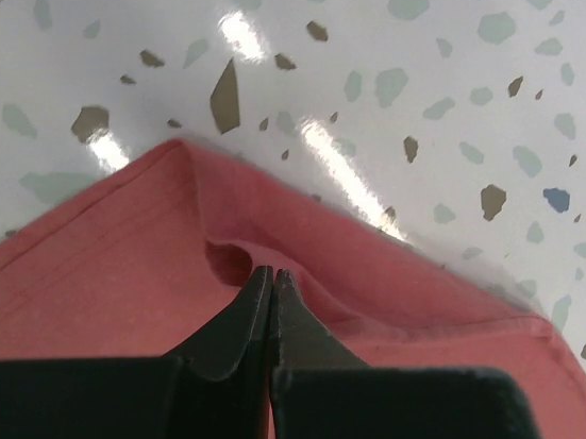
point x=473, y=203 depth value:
0.218 m
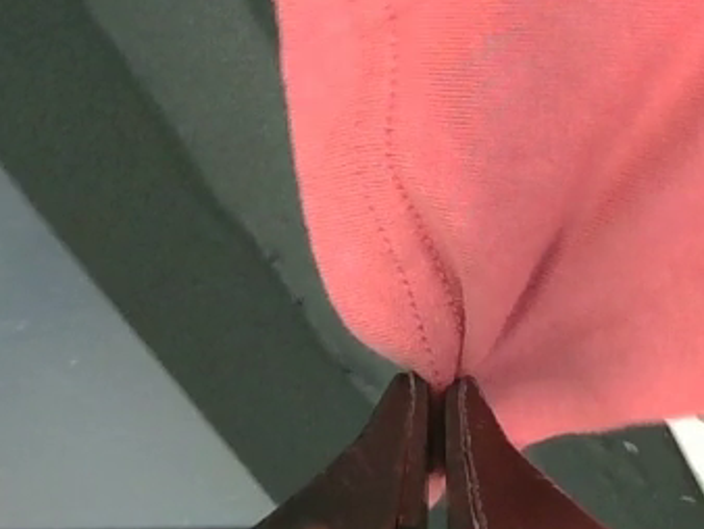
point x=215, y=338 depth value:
0.206 m
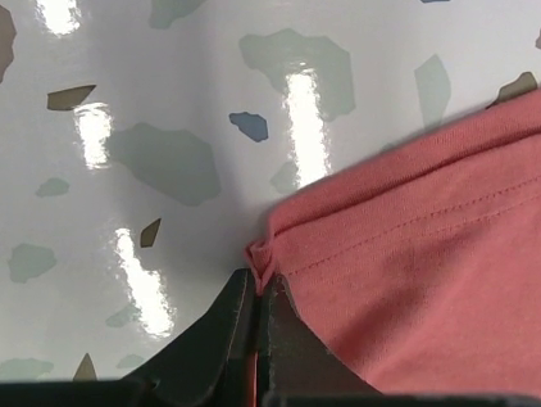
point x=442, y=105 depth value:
0.142 m
